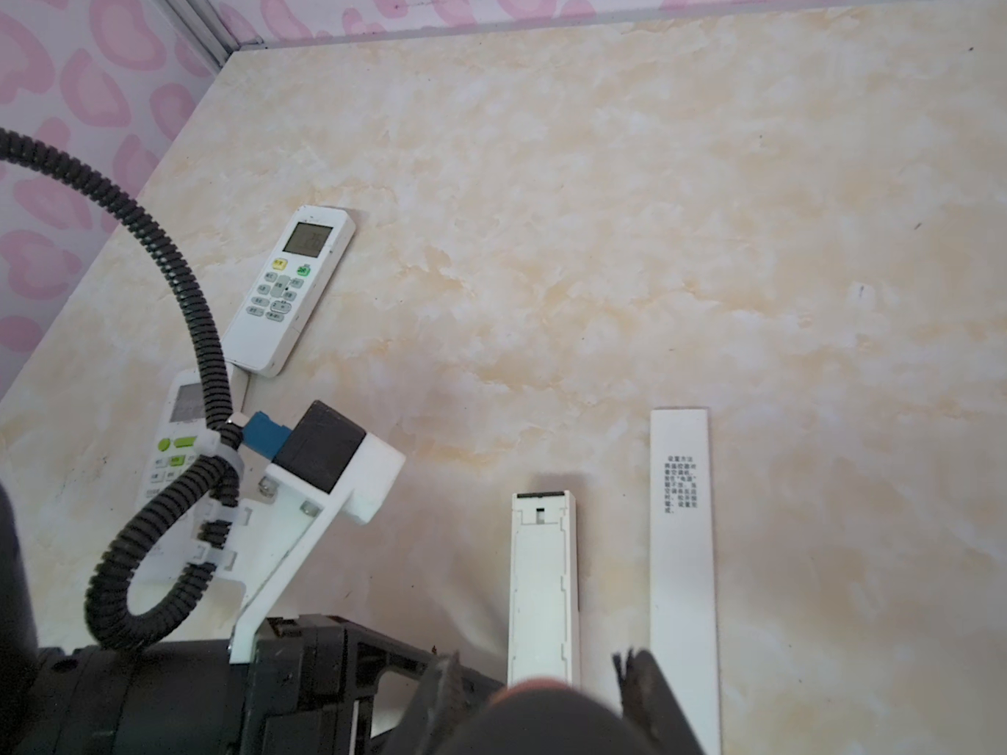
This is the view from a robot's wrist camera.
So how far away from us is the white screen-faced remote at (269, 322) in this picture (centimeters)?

around 35.3 cm

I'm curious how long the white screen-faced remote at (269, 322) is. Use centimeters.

around 13.0 cm

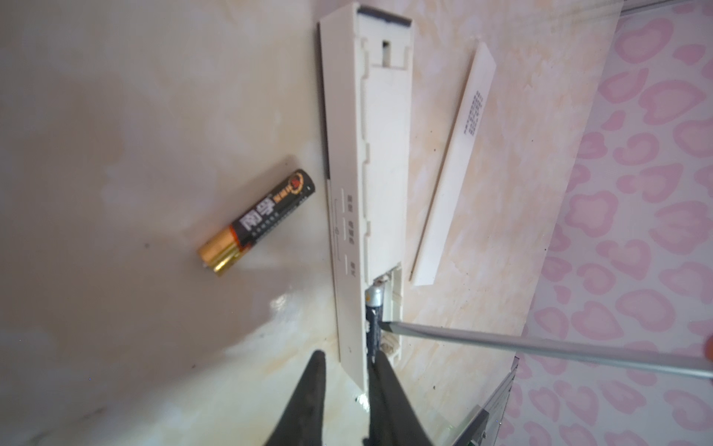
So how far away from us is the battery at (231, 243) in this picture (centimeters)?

around 7.8 cm

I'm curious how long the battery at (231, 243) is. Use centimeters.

around 4.3 cm

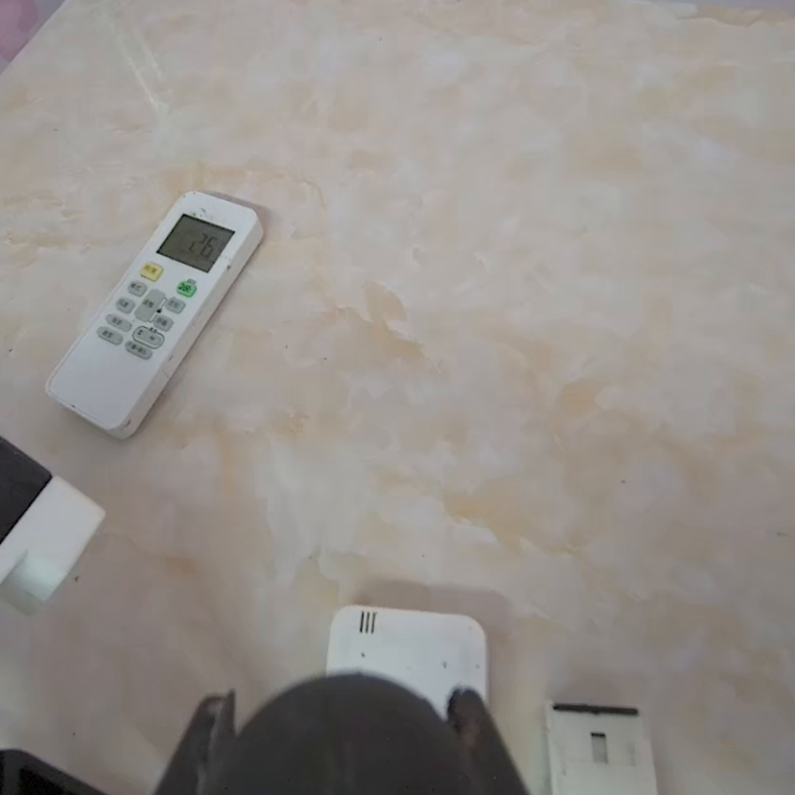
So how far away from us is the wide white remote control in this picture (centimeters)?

around 31.5 cm

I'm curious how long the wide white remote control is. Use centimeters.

around 13.0 cm

